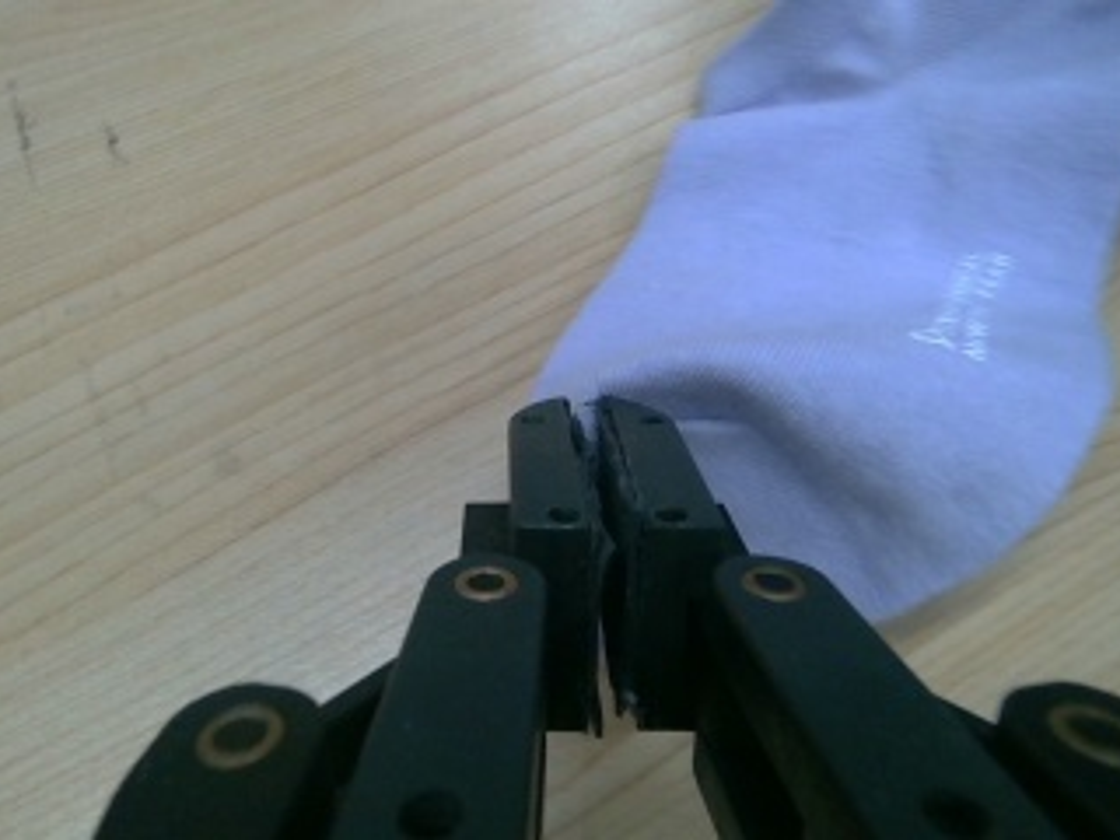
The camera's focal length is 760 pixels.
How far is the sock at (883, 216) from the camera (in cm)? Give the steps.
True size ≈ 9.4 cm
Edges: (700, 115), (1105, 338)
Apparent size = √((1105 - 700)² + (338 - 115)²) = 462 px
Depth = focal length · true size / apparent size = 760 · 9.4 / 462 = 15.5 cm
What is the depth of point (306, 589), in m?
0.14
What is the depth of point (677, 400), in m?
0.13
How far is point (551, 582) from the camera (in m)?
0.08
